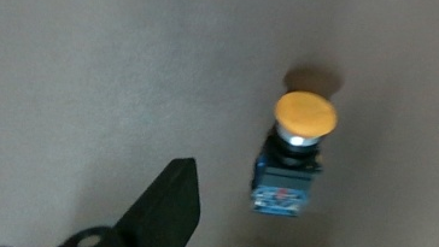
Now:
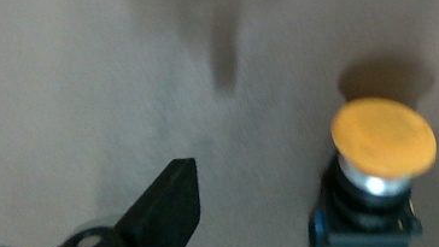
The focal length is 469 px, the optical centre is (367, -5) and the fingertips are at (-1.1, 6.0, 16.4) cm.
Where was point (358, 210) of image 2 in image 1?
[285, 155]
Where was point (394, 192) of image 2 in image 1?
[307, 145]
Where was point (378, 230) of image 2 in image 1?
[295, 167]
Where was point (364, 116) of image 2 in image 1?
[295, 101]
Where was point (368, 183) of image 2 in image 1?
[293, 140]
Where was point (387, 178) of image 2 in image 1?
[305, 138]
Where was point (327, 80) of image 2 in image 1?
[276, 77]
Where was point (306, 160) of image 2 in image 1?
[258, 124]
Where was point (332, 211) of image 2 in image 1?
[270, 155]
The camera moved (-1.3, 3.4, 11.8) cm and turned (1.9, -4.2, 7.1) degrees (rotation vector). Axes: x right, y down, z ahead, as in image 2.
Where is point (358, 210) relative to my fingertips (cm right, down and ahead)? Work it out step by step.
Match in image 1: (285, 155)
Lens distortion: small
Corrected for the turn = (285, 155) rotated by (-1.9, 4.2, -7.1) degrees = (341, 178)
Shift in y = 178 - 210 = -32 px
Pixels from centre = 178 - (-5) = 183 px
Depth = (focal length × move down - pixels from centre × move ahead) / shift = (469 × 3.4 - 183 × 11.8) / (-32) = (1594.6 - 2159.4) / (-32) = -564.8 / (-32) = 17.6 cm
Right of the camera = (x - centre x) × depth / focal length = (358 - 367) × 17.6 / 469 = -0.3 cm
Down from the camera = (y - centre y) × depth / focal length = (210 - (-5)) × 17.6 / 469 = 8.1 cm
From the fingertips = (right, down, depth) - fingertips = (-0.3, 8.1, 17.6) - (-1.1, 6.0, 16.4) = (0.8, 2.1, 1.2) cm
Between the fingers? no
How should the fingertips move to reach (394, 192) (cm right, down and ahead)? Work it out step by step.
Match in image 1: (307, 145)
Lens distortion: small
Corrected for the turn = (307, 145) rotated by (-1.9, 4.2, -7.1) degrees = (361, 166)
Shift in x = 361 - 394 = -33 px
Pixels from centre = 361 - 367 = -6 px
Depth = (focal length × move right - pixels from centre × move ahead) / shift = (469 × (-1.3) - (-6) × 11.8) / (-33) = (-609.7 - (-70.8)) / (-33) = -538.9 / (-33) = 16.3 cm
Right of the camera = (x - centre x) × depth / focal length = (394 - 367) × 16.3 / 469 = 0.9 cm
Down from the camera = (y - centre y) × depth / focal length = (192 - (-5)) × 16.3 / 469 = 6.8 cm
From the fingertips = (right, down, depth) - fingertips = (0.9, 6.8, 16.3) - (-1.1, 6.0, 16.4) = (2.0, 0.8, -0.1) cm
Between the fingers? maybe
